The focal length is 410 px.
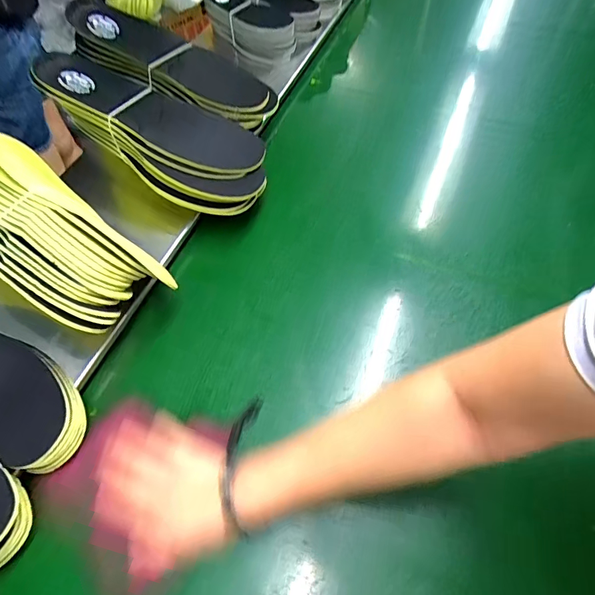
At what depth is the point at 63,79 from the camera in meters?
0.509

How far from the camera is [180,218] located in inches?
23.68

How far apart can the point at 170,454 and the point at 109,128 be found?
0.390m

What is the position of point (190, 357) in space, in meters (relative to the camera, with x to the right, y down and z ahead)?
(-0.129, 0.073, 0.498)

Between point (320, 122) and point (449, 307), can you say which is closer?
point (449, 307)

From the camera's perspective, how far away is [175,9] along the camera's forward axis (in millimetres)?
1304

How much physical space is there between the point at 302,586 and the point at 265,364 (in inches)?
8.56

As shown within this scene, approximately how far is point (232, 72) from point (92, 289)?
0.372 metres

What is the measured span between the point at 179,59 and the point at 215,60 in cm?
5.0

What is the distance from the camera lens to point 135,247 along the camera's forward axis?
522mm

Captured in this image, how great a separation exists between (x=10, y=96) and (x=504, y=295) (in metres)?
0.987

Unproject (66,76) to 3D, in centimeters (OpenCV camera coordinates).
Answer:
(-28.4, -27.2, 51.0)

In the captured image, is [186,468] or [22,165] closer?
[186,468]

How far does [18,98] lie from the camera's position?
2.807 ft

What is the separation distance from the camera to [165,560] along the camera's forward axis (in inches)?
14.09

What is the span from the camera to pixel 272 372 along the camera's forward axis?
18.77 inches

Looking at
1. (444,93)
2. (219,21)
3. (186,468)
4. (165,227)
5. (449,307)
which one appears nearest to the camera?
(186,468)

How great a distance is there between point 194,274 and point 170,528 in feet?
0.974

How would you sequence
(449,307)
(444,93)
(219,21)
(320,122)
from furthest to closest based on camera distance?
(444,93) → (320,122) → (219,21) → (449,307)

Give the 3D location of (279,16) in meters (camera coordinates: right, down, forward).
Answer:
(-0.030, -0.473, 0.698)

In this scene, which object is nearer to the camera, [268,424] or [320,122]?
[268,424]

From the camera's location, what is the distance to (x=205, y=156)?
0.599 m

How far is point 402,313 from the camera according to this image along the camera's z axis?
0.515 meters
